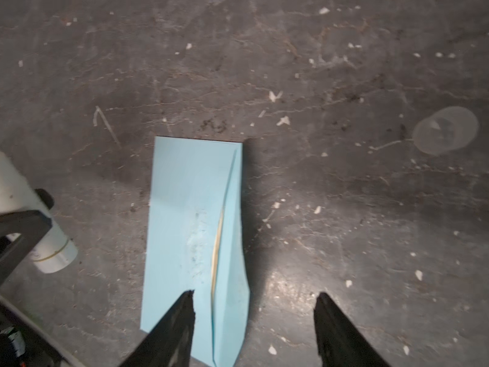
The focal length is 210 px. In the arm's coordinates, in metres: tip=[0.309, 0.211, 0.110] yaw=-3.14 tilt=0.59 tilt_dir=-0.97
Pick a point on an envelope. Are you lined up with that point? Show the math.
Envelope: at (184, 206)
Spot straight below the gripper: (291, 243)
Error right in the picture ≈ -0.117 m
Error up in the picture ≈ 0.027 m
Picture right, in the arm's axes = (cos(yaw), sin(yaw)) = (cos(-3.14), sin(-3.14)) = (-1.000, -0.002)
Picture up, in the arm's axes = (-sin(yaw), cos(yaw)) = (0.002, -1.000)
Move = error right × picture right + error up × picture up = -0.117 × (-1.000, -0.002) + 0.027 × (0.002, -1.000) = (0.117, -0.027) m
Target = tip + move = (0.309, 0.211) + (0.117, -0.027) = (0.426, 0.184) m
Length of the move = √(0.117² + (-0.027)²) = 0.120 m
Lined up (within 0.02 m)? 0.120 ≥ 0.02, so no
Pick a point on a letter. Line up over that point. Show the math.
Letter: at (217, 241)
Spot straight below the gripper: (291, 243)
Error right in the picture ≈ -0.076 m
Error up in the picture ≈ -0.005 m
Picture right, in the arm's axes = (cos(yaw), sin(yaw)) = (cos(-3.14), sin(-3.14)) = (-1.000, -0.002)
Picture up, in the arm's axes = (-sin(yaw), cos(yaw)) = (0.002, -1.000)
Move = error right × picture right + error up × picture up = -0.076 × (-1.000, -0.002) + (-0.005) × (0.002, -1.000) = (0.076, 0.005) m
Target = tip + move = (0.309, 0.211) + (0.076, 0.005) = (0.385, 0.216) m
Length of the move = √(0.076² + 0.005²) = 0.076 m
Lined up to begin with (within 0.02 m)? 0.076 ≥ 0.02, so no
